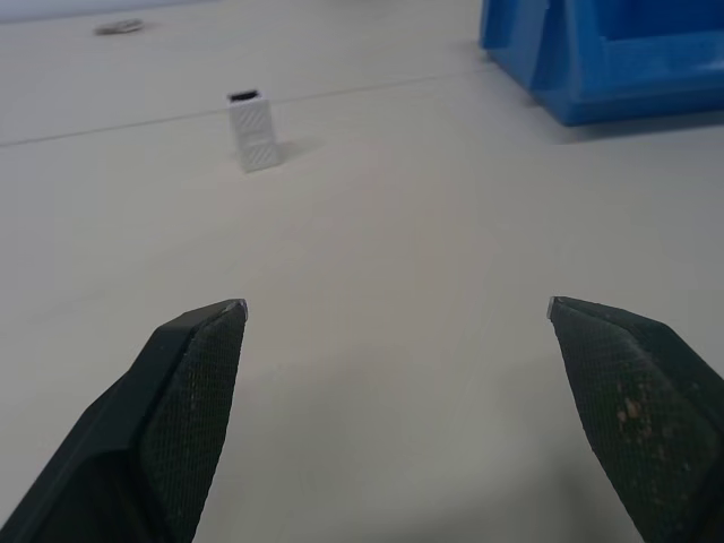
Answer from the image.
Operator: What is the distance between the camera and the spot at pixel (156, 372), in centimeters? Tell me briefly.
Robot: The depth of the spot at pixel (156, 372) is 6.7 cm.
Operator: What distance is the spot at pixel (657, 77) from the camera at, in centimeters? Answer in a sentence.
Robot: The z-distance from the camera to the spot at pixel (657, 77) is 20.7 cm.
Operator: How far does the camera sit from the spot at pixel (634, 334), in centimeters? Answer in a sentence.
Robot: From the lens, the spot at pixel (634, 334) is about 7.4 cm away.
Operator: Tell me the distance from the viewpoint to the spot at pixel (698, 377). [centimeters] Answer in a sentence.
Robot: The spot at pixel (698, 377) has a depth from the camera of 6.4 cm.
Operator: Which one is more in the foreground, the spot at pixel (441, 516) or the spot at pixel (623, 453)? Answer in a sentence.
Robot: For the spot at pixel (441, 516) versus the spot at pixel (623, 453), closer to the camera is the spot at pixel (623, 453).
